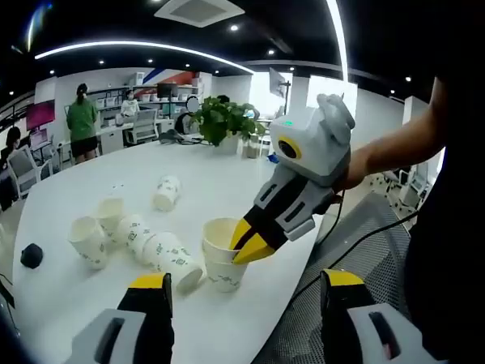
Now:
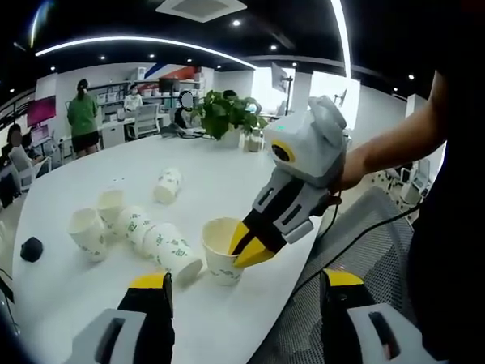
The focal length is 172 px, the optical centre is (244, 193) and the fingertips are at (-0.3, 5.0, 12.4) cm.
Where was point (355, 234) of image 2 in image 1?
[354, 240]
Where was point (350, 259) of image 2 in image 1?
[349, 264]
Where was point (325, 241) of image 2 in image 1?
[324, 247]
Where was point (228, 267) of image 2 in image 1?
[227, 273]
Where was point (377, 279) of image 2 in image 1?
[374, 285]
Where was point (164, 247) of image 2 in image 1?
[164, 256]
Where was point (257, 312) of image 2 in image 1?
[257, 316]
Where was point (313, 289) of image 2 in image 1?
[313, 294]
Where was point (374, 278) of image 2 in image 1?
[371, 284]
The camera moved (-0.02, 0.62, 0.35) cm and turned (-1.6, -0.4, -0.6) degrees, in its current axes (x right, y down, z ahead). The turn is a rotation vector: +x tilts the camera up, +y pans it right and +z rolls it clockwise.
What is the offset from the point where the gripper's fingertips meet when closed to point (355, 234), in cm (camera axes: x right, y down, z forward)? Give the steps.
Same point in image 1: (354, 240)
Lens distortion: too large to triangulate
Depth ≈ 24.7 cm
Right of the camera ≈ 19.5 cm
Down from the camera ≈ 7.1 cm
From the fingertips = (right, down, depth) - fingertips = (19.5, 7.1, 24.7) - (-0.3, 5.0, 12.4) = (19.8, 2.1, 12.3) cm
Is that point where the fingertips would close? no
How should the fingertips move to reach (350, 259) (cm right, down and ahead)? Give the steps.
Same point in image 1: (349, 264)
Lens distortion: too large to triangulate
Depth ≈ 21.7 cm
Right of the camera ≈ 16.8 cm
Down from the camera ≈ 10.2 cm
From the fingertips = (right, down, depth) - fingertips = (16.8, 10.2, 21.7) - (-0.3, 5.0, 12.4) = (17.1, 5.2, 9.3) cm
Is that point where the fingertips would close? no
